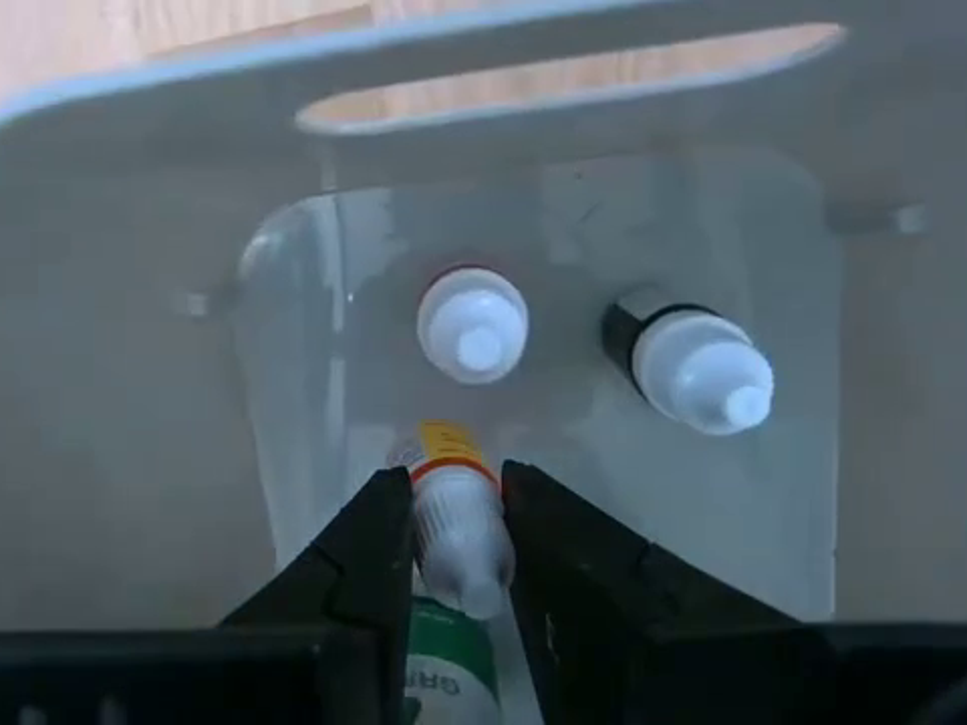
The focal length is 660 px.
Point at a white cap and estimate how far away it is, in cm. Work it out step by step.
Pixel: (704, 375)
Edges: (638, 340), (771, 402)
Apparent size = sqrt((771 - 638)**2 + (402 - 340)**2) = 147 px
Physical size ~ 2.3 cm
Distance = focal length * physical size / apparent size = 660 * 2.3 / 147 = 10.3 cm
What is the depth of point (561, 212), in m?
0.126
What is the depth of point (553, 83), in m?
0.119
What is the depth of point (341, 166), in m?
0.118
